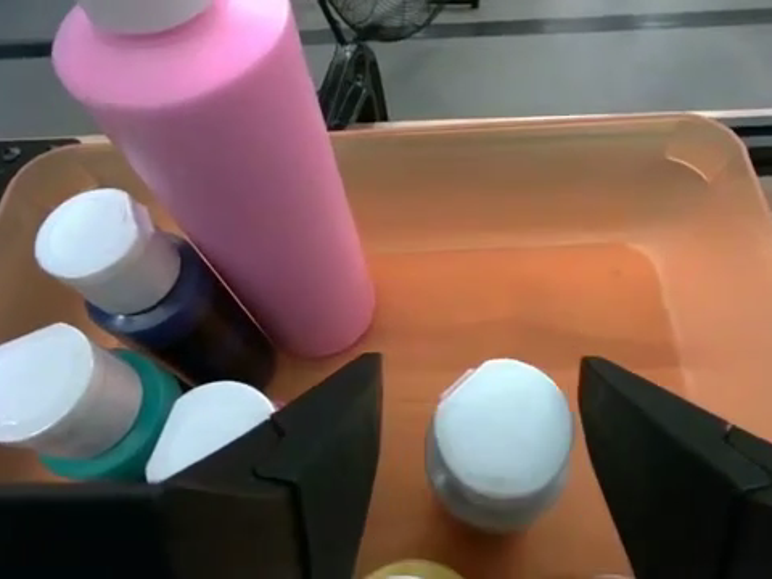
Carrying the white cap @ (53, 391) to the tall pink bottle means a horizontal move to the right in the frame.
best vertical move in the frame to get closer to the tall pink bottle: up
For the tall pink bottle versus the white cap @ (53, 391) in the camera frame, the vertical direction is up.
